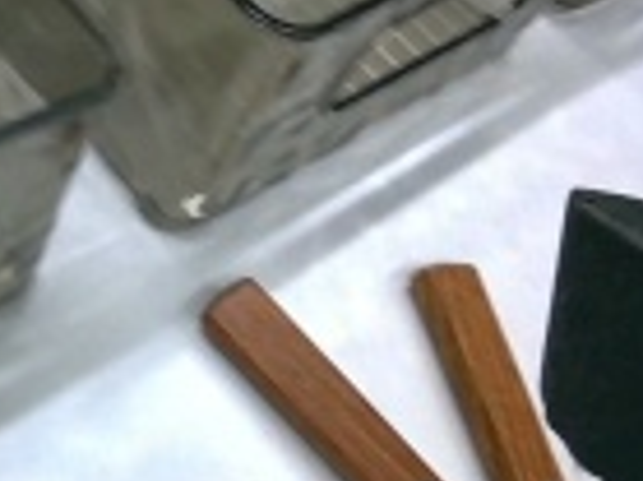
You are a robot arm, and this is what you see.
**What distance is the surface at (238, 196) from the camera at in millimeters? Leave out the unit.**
253

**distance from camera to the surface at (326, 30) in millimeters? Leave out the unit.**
196

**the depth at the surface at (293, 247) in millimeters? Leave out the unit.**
261

